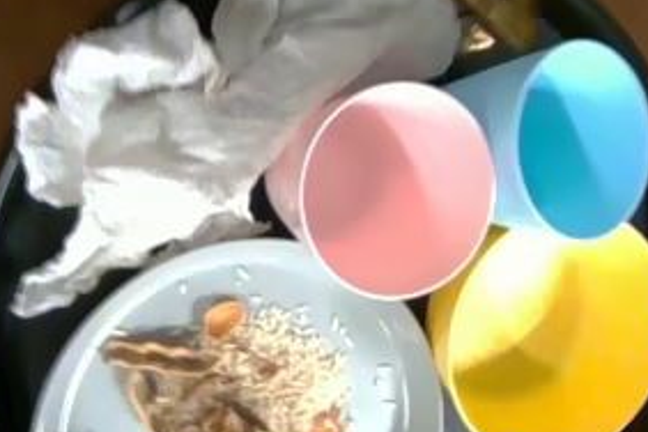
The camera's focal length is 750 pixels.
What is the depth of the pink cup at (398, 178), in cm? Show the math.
Actual span: about 7.5 cm
Edges: (320, 257), (466, 111)
Span in the image = sqrt((466 - 320)^2 + (257 - 111)^2) = 206 px
Distance from the camera = focal length * actual span / span in the image = 750 * 7.5 / 206 = 27.3 cm
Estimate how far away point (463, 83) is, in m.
0.313
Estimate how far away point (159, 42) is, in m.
0.287
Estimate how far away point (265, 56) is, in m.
0.297
